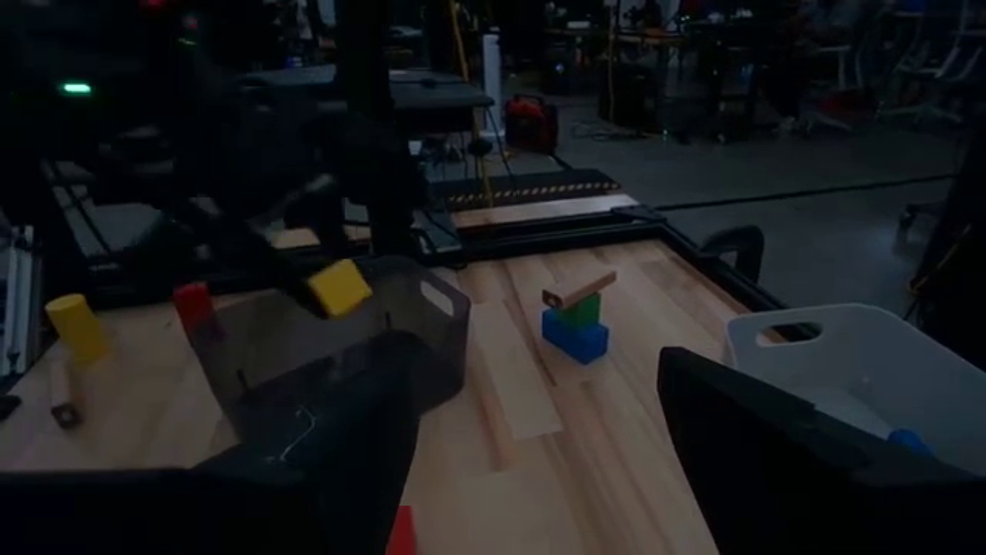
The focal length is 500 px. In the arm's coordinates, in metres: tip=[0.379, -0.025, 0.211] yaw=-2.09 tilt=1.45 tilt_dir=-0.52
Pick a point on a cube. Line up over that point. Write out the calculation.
Cube: pixel (341, 285)
Spot straight below the gripper: below the picture
Offset right in the picture ≈ -0.124 m
Offset up in the picture ≈ 0.217 m
Picture right, in the arm's axes = (cos(yaw), sin(yaw)) = (cos(-2.09), sin(-2.09)) = (-0.496, -0.868)
Picture up, in the arm's axes = (-sin(yaw), cos(yaw)) = (0.868, -0.496)
Move = offset right × picture right + offset up × picture up = -0.124 × (-0.496, -0.868) + 0.217 × (0.868, -0.496) = (0.250, 0.000) m
Goal = tip + move = (0.379, -0.025) + (0.250, 0.000) = (0.629, -0.025) m
Distance to move = √(0.250² + 0.000²) = 0.250 m
Lined up already (within 0.02 m)? 0.250 ≥ 0.02, so no
